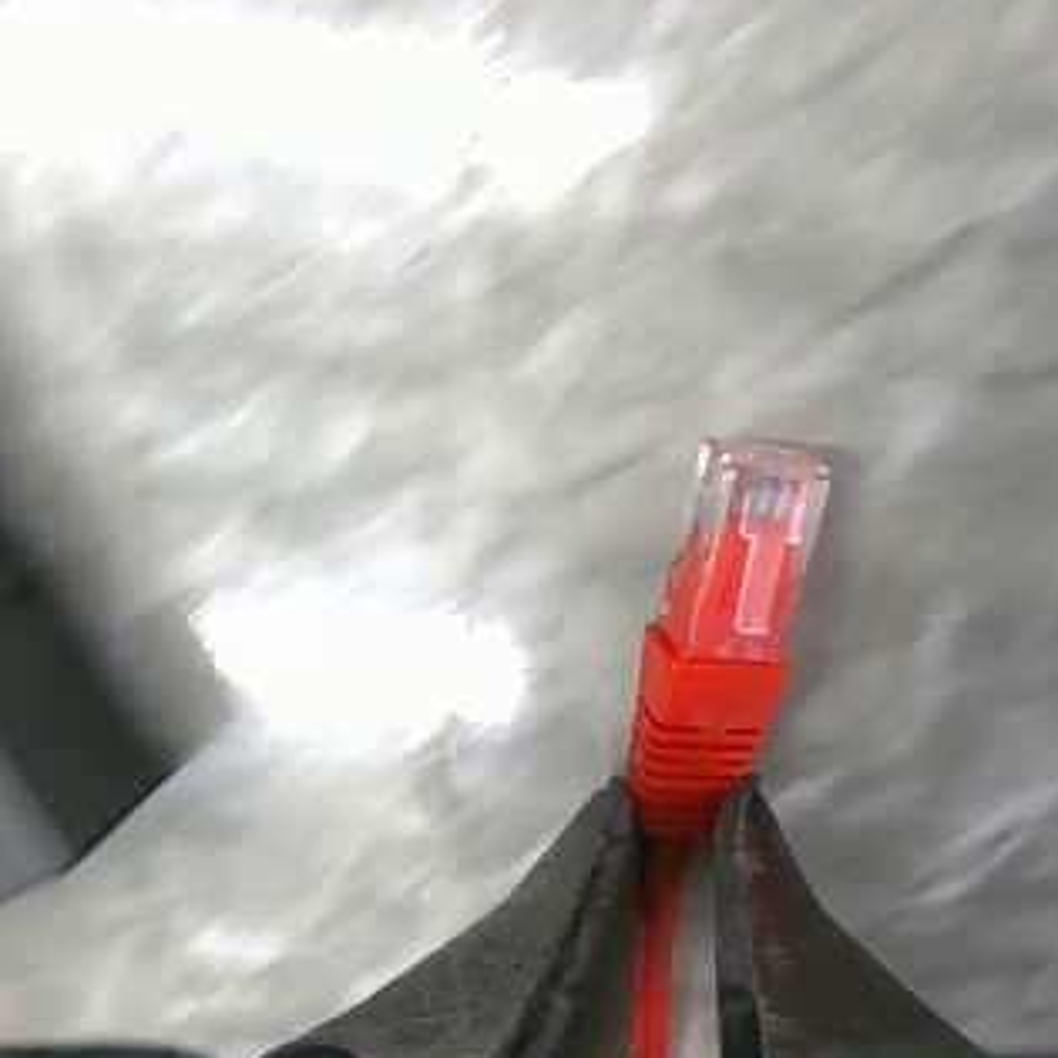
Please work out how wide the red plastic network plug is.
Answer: 1.4 centimeters
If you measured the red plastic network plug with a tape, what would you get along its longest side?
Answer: 4.3 centimeters
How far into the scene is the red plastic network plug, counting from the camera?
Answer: 13.1 centimeters
